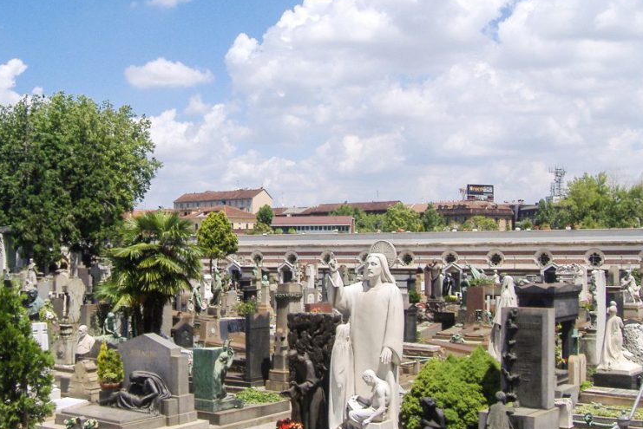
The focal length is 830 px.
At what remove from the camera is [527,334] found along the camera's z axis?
11.5 metres

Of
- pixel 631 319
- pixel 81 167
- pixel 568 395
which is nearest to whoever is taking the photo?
pixel 568 395

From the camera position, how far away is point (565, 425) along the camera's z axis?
12.3 m

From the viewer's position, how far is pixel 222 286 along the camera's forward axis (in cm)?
3622

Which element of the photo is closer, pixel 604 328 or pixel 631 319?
pixel 604 328

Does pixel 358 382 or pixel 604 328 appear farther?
pixel 604 328

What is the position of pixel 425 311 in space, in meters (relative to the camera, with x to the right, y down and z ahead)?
(3.77, 3.52, 30.23)

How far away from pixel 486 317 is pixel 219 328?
30.2 feet

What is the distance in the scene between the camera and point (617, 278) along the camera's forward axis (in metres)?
39.3

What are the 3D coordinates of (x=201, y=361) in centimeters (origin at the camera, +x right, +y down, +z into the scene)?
(-230, 283, 1590)

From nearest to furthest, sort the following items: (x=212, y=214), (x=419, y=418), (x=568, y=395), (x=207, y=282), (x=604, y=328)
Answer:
(x=419, y=418) → (x=568, y=395) → (x=604, y=328) → (x=207, y=282) → (x=212, y=214)

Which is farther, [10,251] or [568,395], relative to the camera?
[10,251]

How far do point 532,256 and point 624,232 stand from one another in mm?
5228

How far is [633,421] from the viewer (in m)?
14.2

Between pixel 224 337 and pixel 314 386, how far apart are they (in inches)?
468

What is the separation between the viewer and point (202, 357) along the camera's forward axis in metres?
15.9

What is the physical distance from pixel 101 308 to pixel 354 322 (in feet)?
53.0

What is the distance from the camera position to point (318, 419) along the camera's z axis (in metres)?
13.3

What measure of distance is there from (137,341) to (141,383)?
0.80 metres

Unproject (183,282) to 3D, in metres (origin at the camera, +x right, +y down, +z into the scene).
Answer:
(-3.49, 1.71, 20.89)

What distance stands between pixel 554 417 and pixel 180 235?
38.8 ft

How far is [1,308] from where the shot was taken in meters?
11.6

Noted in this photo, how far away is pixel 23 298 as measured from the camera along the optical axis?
13181mm
